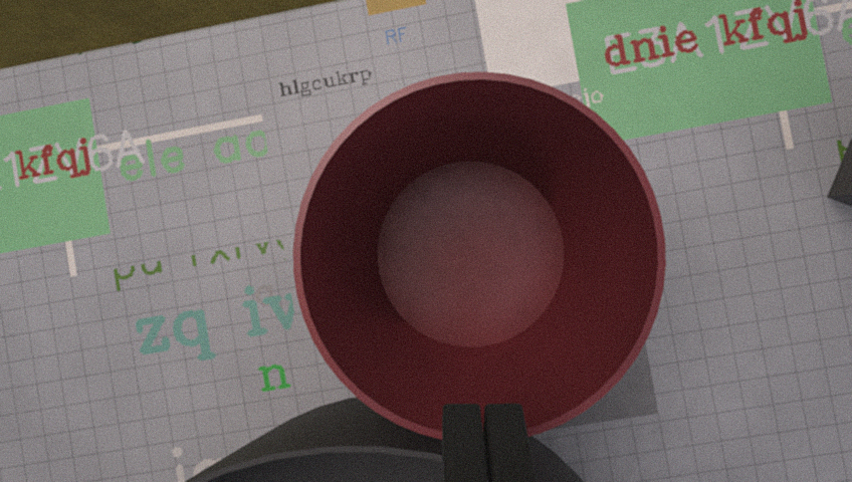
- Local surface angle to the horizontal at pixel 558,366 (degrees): 86°
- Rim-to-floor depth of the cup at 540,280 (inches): 3.5 in
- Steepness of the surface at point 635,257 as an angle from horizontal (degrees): 87°
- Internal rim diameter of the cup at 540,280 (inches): 3.6 in
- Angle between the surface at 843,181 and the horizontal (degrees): 90°
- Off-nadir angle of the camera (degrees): 4°
